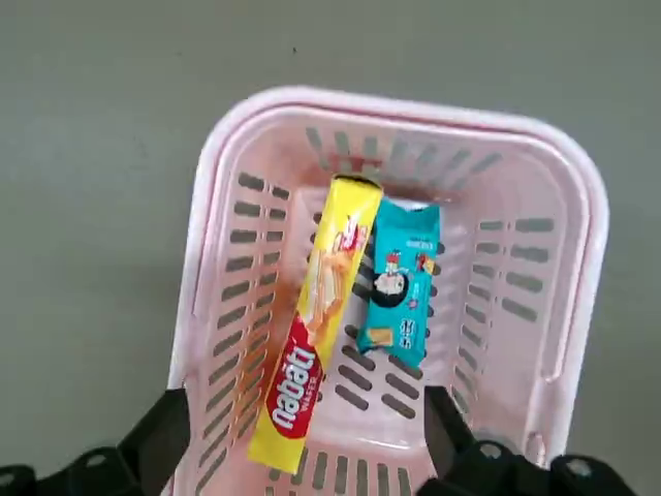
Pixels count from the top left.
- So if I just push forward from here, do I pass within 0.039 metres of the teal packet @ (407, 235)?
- no
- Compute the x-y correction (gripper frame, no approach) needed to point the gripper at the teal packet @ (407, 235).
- 0.066 metres right; 0.048 metres up
